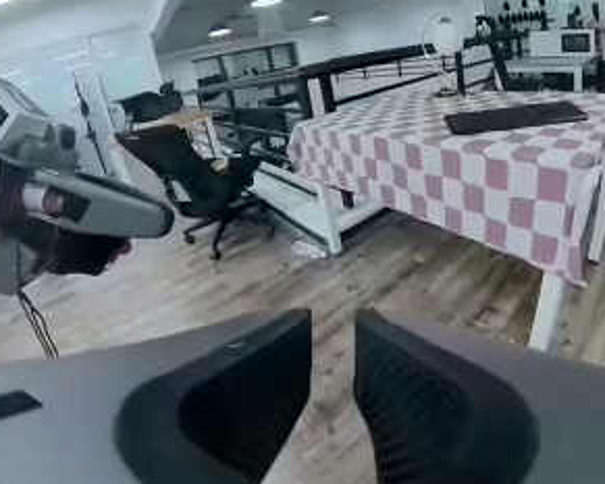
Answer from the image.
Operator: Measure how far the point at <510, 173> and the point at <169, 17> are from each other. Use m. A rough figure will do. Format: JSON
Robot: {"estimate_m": 5.3}
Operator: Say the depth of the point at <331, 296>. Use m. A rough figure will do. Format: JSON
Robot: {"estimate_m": 1.6}
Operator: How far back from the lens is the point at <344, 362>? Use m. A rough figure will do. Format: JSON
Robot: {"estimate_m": 1.3}
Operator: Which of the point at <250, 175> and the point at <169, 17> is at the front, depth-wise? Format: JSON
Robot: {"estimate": "point at <250, 175>"}
